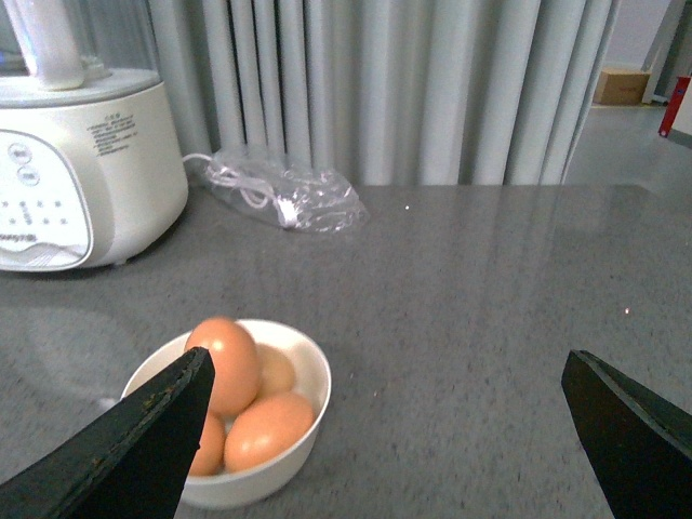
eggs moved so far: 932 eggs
Which sits further from the lens, the spot at pixel [260, 353] or the spot at pixel [514, 168]?
The spot at pixel [514, 168] lies farther out.

The spot at pixel [60, 456] and the bowl seen at [308, 378]: which of them is farther from the lens?
I think the bowl seen at [308, 378].

How far off is the bowl seen at [308, 378] from the spot at pixel [10, 101]? Roughly is fine.
approx 32 centimeters

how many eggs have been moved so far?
932 eggs have been moved so far.

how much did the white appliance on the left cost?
i can't tell its price from a photo.

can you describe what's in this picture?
a white bowl of brown eggs sits on a dark grey table between two black gripper fingers, with a white appliance and a cable in a clear plastic bag behind it.

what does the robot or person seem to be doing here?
probably picking up or placing eggs

